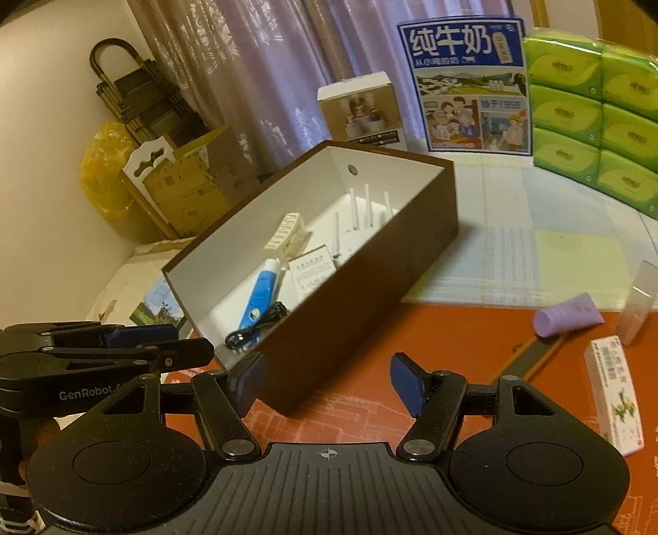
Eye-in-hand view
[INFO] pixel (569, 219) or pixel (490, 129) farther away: pixel (490, 129)
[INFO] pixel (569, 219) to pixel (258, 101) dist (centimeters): 163
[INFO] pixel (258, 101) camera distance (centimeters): 146
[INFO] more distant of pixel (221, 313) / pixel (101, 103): pixel (101, 103)
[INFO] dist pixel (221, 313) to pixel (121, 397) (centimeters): 41
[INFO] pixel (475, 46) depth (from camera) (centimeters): 36
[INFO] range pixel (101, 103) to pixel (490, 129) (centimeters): 180
